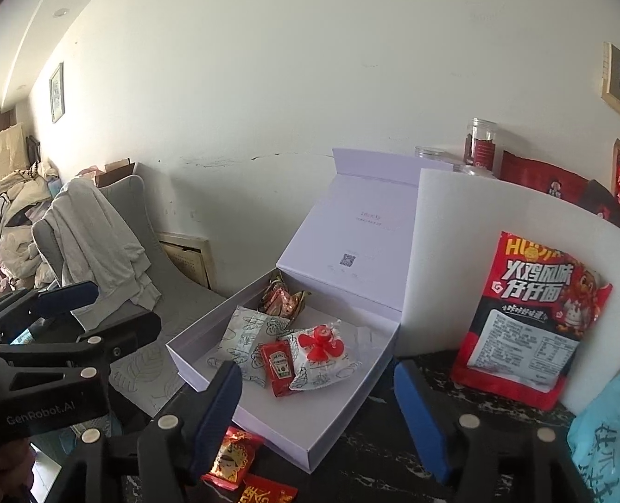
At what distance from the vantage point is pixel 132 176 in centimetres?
83.2

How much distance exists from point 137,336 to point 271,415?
0.218m

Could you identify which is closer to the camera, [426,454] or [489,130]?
[426,454]

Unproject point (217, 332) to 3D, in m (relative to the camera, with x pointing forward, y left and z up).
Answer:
(0.377, 0.133, -0.112)

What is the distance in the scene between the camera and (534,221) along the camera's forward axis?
232mm

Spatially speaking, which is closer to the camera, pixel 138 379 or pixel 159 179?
pixel 138 379

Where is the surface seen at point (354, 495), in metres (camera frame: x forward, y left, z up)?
(0.194, -0.041, -0.230)

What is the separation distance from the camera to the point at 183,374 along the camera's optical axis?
1.045 ft

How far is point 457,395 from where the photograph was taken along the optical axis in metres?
0.288

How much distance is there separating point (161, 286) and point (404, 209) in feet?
2.647

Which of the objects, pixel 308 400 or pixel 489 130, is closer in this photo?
pixel 308 400

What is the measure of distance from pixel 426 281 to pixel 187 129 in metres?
0.814

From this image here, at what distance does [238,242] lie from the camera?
0.874 metres

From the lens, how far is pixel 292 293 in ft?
1.523

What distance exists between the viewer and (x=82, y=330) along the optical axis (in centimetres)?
64.0

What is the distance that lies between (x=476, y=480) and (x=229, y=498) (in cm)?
26.6

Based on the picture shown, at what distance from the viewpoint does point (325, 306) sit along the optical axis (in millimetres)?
432

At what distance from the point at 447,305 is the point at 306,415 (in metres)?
0.209

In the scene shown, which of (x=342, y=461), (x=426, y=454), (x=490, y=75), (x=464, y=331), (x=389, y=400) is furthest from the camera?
(x=490, y=75)

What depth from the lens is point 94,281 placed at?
0.652 metres

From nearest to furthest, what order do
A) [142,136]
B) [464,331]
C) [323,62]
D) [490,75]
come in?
1. [464,331]
2. [490,75]
3. [323,62]
4. [142,136]

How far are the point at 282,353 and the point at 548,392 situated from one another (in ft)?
1.194

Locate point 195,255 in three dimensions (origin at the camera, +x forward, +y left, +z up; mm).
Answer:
(976, 413, -5)
